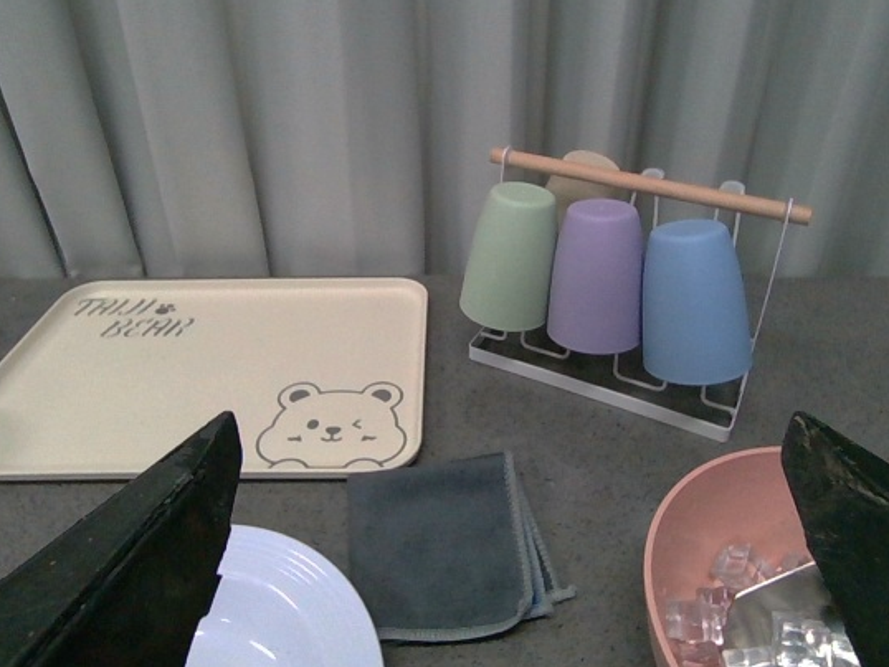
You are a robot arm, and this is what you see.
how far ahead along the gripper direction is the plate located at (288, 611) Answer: 0.149 meters
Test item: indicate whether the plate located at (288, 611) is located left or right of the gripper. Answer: Left
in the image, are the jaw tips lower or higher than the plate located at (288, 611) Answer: Higher
